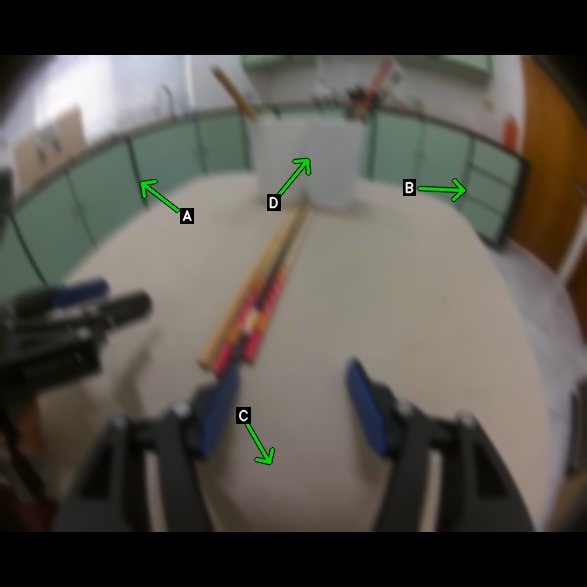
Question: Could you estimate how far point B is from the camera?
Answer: Approx. 1136mm

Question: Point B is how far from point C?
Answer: Approx. 1780mm

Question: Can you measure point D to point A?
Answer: Approx. 1392mm

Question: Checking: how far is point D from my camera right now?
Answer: Approx. 253mm

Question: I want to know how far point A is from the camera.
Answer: Approx. 1093mm

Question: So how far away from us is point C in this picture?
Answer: Approx. 86mm

